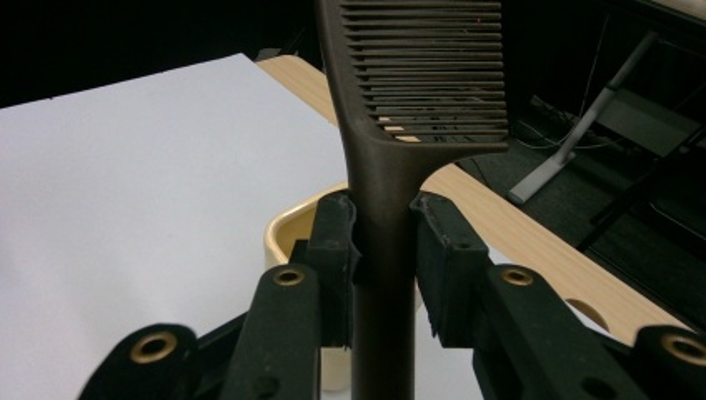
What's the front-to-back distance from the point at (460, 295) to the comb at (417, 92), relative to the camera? Approximately 2.5 cm.
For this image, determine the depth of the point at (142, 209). About 32.7 cm.
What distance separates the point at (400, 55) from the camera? Somewhere near 9.8 cm.
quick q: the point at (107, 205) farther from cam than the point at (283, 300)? Yep
